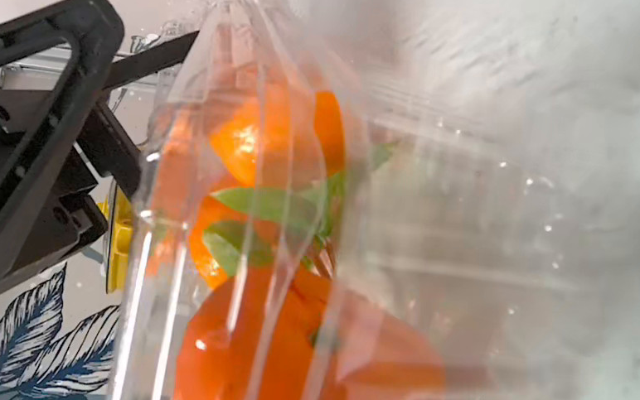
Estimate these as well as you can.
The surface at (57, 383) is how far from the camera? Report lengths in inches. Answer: 31 inches
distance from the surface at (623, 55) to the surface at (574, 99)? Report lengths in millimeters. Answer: 14 millimeters
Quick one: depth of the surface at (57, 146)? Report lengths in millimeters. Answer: 141 millimeters
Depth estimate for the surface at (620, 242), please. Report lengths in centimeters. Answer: 12 centimeters
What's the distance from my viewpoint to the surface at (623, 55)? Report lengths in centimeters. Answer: 12 centimeters
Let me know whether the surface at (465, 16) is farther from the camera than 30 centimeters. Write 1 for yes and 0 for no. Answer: 0
